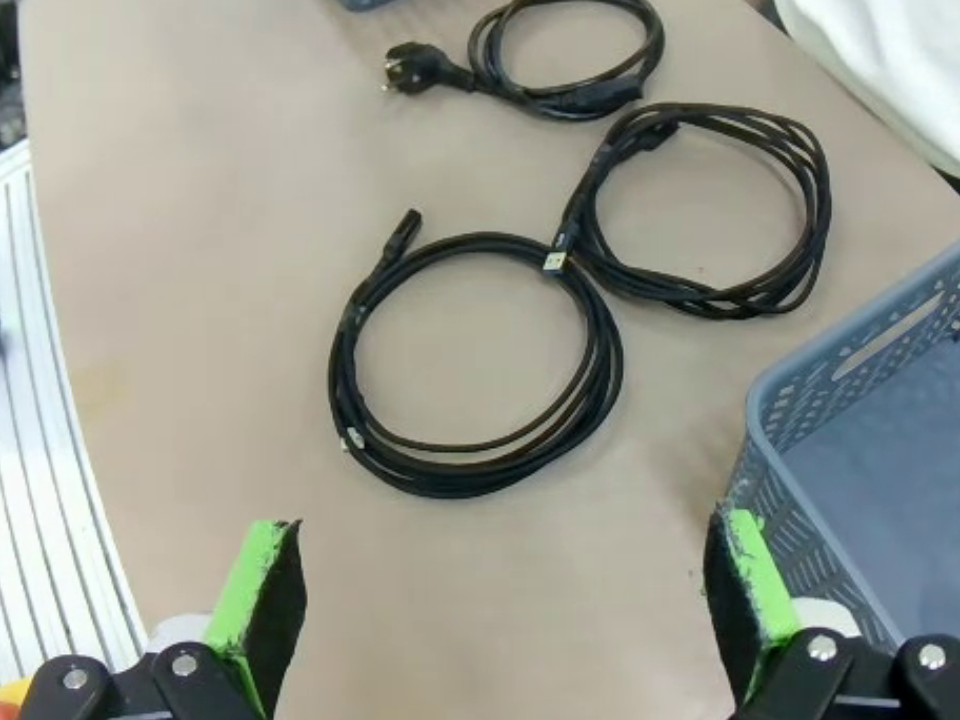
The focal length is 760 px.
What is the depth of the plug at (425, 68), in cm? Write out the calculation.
True size ≈ 5.6 cm
Endpoints: (386, 68), (462, 68)
Apparent size = 462 - 386 = 76 px
Distance = focal length × true size / apparent size = 760 × 5.6 / 76 = 56.0 cm
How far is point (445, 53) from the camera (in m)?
0.552
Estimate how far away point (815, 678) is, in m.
0.089
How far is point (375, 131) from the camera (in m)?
0.541
